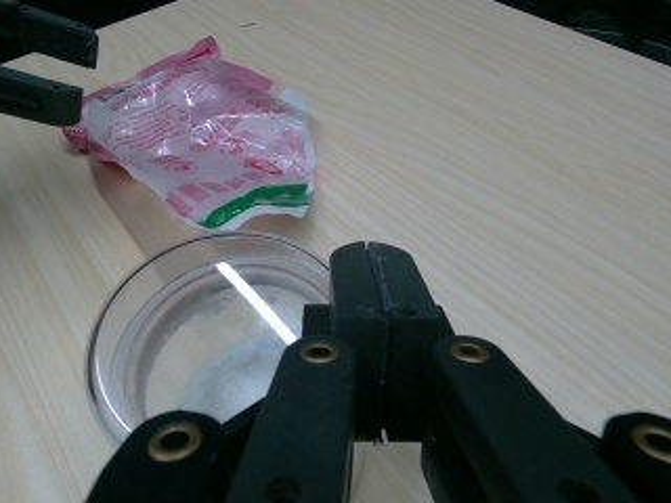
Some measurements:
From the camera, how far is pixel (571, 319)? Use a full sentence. From where the picture was taken, pixel (571, 319) is about 24.4 centimetres away.
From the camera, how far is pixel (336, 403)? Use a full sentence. From where the picture was taken, pixel (336, 403) is about 6.2 centimetres away.
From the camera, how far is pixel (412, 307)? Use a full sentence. From where the picture was taken, pixel (412, 307) is about 8.5 centimetres away.
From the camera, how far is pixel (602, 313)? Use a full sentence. From where the picture was taken, pixel (602, 313) is about 24.6 centimetres away.
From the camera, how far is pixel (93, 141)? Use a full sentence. From where the picture was taken, pixel (93, 141) is about 31.5 centimetres away.
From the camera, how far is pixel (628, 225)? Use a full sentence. From where the picture was taken, pixel (628, 225) is about 28.4 centimetres away.
